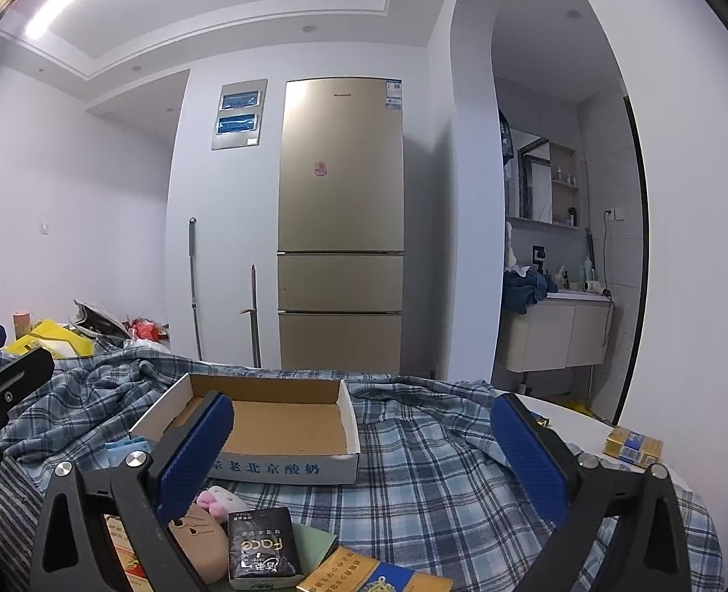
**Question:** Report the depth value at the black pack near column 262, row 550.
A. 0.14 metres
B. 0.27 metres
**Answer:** A

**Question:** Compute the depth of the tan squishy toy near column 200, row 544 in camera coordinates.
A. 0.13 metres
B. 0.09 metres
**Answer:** A

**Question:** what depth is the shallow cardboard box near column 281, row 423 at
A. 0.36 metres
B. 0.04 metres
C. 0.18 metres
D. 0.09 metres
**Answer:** A

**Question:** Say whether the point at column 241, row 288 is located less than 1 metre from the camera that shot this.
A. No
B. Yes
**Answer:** A

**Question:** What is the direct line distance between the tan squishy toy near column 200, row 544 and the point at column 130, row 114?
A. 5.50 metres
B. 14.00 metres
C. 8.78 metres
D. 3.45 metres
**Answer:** D

